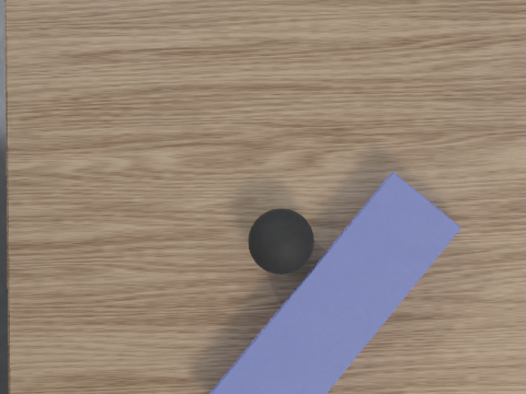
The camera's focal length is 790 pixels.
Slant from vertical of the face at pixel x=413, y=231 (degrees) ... 90
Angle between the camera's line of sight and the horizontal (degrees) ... 85
